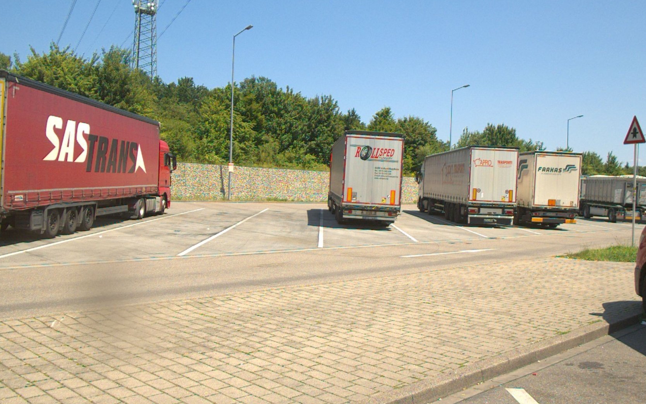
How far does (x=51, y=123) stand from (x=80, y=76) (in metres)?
28.8

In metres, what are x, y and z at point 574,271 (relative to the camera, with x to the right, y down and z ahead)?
(4.96, 1.32, 12.25)

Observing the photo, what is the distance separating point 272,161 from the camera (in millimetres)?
55556

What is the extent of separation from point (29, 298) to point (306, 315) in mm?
4119

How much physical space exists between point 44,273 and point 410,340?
8.12m

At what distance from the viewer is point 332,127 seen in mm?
60886

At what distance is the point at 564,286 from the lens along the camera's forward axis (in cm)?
1027

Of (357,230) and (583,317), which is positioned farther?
(357,230)

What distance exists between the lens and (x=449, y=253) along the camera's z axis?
17.2 m

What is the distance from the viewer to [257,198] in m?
50.4

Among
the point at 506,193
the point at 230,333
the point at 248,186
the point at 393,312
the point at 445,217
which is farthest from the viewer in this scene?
the point at 248,186

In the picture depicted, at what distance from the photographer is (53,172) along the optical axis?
56.8ft

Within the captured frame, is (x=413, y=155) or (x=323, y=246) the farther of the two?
(x=413, y=155)

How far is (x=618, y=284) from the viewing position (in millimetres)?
10680

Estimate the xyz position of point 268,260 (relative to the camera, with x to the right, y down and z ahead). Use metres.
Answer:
(-1.28, 1.31, 14.63)

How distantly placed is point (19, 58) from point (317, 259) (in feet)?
116

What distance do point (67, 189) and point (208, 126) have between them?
112ft

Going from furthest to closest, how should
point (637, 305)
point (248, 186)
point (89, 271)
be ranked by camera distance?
point (248, 186), point (89, 271), point (637, 305)

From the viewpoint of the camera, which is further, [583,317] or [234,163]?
[234,163]

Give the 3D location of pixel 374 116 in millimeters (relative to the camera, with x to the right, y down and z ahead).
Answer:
(5893, -9239, 70642)

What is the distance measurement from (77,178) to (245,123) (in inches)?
1405

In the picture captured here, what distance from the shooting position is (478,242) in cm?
2189

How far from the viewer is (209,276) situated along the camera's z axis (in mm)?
11497
